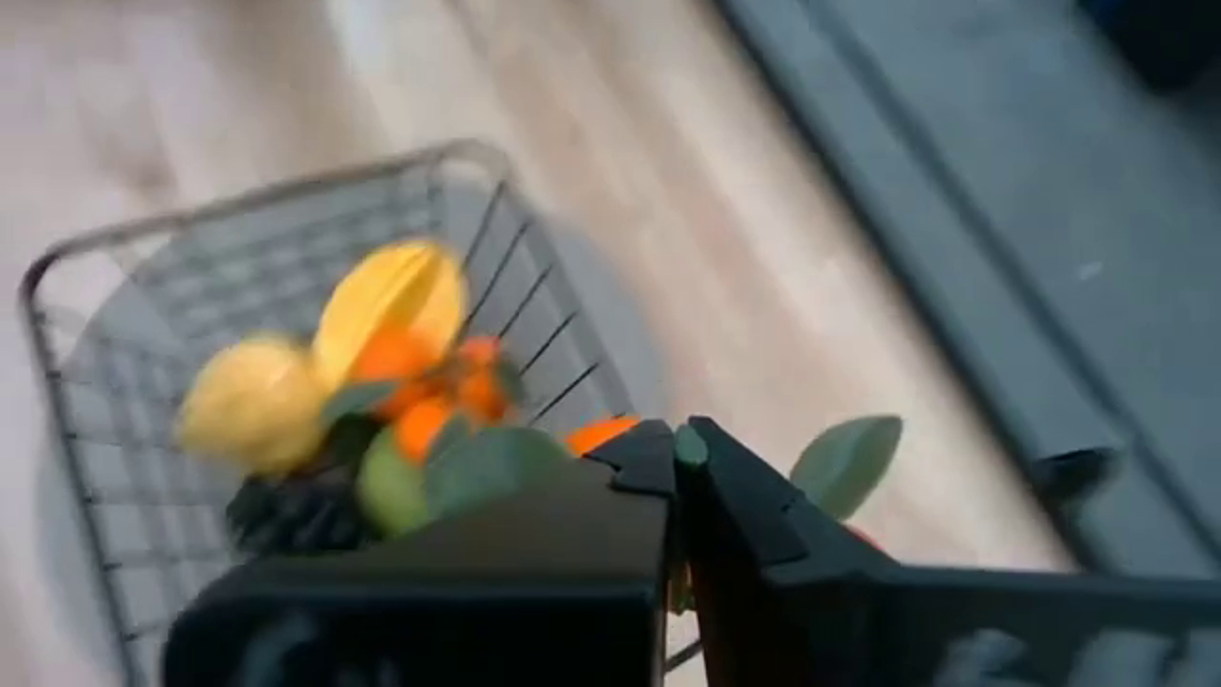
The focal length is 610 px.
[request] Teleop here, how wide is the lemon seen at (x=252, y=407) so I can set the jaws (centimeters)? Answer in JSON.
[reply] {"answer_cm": 6.6}
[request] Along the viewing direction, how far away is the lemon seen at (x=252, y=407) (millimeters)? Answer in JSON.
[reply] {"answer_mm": 309}
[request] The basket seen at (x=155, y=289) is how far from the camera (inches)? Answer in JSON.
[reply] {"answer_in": 15.3}
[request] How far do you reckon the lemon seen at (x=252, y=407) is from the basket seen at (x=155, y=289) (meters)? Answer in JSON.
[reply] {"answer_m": 0.151}
